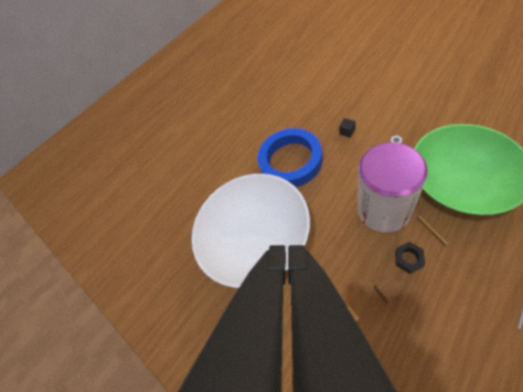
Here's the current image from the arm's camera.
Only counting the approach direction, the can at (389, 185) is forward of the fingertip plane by 7.6 in.
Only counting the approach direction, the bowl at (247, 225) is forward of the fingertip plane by 11.6 in.
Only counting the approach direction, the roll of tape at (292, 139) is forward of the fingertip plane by 15.7 in.
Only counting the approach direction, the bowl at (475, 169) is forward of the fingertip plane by 11.8 in.
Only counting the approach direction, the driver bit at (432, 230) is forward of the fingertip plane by 9.5 in.
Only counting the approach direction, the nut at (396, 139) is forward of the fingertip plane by 14.5 in.
